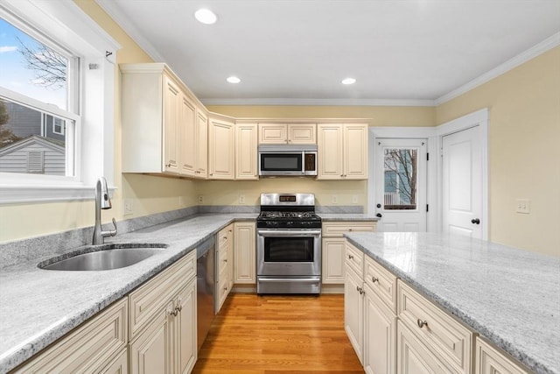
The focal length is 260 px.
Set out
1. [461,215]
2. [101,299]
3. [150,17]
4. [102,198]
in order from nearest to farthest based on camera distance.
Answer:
[101,299], [102,198], [150,17], [461,215]

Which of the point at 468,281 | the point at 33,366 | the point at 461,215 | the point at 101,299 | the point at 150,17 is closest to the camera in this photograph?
the point at 33,366

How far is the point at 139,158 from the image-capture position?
6.71 ft

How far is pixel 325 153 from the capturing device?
3492 millimetres

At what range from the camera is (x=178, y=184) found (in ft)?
10.2

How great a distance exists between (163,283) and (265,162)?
7.65ft

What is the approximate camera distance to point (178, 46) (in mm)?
2381

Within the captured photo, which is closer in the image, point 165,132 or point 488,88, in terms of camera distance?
point 165,132

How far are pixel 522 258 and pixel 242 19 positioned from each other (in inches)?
92.0

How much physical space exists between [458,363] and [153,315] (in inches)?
47.1

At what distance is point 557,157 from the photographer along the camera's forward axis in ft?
7.25

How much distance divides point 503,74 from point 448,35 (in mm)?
1047

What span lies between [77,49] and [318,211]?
3.05 m

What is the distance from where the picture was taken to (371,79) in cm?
307

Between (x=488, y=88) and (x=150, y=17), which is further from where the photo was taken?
(x=488, y=88)

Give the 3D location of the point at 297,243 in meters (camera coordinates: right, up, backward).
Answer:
(0.21, -0.67, -3.11)

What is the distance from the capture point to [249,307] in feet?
9.20

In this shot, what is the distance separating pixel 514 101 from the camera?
2584mm

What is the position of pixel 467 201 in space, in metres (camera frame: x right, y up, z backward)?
(2.33, -0.18, -3.21)

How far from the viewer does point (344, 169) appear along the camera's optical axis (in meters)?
3.50

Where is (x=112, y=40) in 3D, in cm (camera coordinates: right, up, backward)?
(-119, 103, -183)

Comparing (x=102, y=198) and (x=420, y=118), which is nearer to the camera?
(x=102, y=198)

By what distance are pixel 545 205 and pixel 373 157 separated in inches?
74.2
